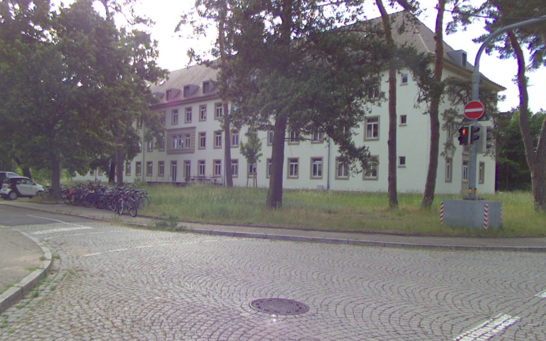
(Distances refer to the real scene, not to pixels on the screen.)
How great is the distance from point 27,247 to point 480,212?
13489mm

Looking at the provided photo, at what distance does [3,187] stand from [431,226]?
26674 mm

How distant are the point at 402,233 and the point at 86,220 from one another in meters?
10.6

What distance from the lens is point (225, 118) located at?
19.2 m

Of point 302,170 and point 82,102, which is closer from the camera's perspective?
point 82,102

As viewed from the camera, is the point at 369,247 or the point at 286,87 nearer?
the point at 369,247

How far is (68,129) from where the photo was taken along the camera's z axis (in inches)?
994

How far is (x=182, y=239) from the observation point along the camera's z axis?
38.5ft

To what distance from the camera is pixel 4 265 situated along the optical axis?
7269mm

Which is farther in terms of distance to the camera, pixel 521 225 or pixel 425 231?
pixel 521 225

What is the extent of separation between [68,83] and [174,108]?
126 feet

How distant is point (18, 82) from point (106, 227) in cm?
1603

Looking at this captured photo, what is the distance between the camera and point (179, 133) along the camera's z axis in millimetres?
63127

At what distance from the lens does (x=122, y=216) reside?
59.0ft

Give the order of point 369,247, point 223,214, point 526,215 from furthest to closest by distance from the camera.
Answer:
point 526,215 > point 223,214 > point 369,247

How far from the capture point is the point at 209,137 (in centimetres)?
5908

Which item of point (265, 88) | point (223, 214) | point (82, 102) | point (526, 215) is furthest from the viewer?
point (82, 102)

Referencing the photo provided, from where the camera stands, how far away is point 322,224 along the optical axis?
50.8ft

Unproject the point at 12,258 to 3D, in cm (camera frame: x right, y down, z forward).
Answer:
(-488, 159, 810)

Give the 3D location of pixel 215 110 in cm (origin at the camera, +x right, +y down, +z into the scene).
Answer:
(-735, -728, 5855)

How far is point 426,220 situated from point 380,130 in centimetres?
2685

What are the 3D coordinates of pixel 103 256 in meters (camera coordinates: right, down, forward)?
(-3.43, 1.68, 9.05)

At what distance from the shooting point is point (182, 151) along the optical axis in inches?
2452
